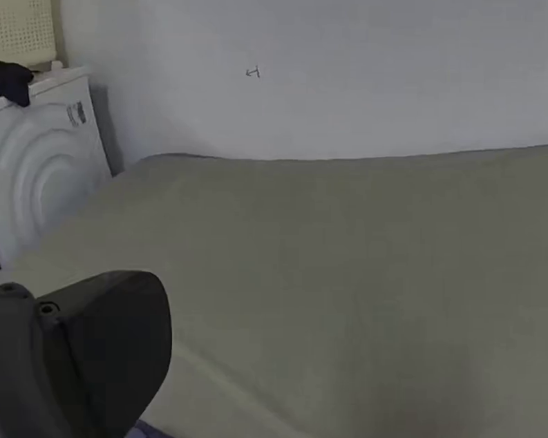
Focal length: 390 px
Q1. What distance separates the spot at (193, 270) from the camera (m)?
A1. Approx. 0.789 metres.

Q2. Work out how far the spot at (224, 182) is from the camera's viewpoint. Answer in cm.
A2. Approx. 112.3 centimetres.

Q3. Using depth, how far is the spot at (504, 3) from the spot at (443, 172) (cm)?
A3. Approx. 52.8 centimetres.

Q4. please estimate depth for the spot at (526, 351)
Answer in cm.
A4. Approx. 45.7 centimetres.

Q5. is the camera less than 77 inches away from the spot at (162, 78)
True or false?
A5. True.

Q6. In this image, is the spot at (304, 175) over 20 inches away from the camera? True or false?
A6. True.

